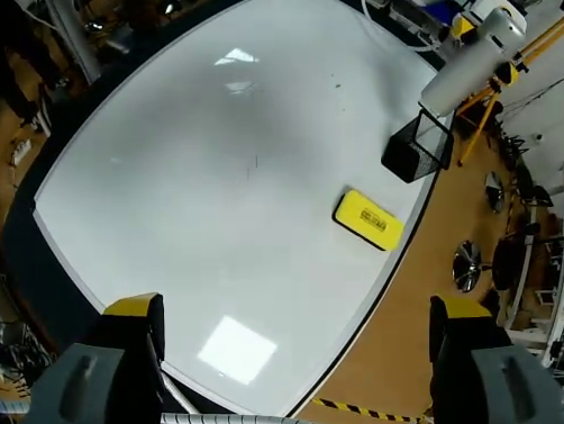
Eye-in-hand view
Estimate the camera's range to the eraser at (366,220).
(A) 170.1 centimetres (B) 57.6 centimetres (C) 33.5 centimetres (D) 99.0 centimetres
C
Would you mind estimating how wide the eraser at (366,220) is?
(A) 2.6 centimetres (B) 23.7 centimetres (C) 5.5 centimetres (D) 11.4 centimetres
C
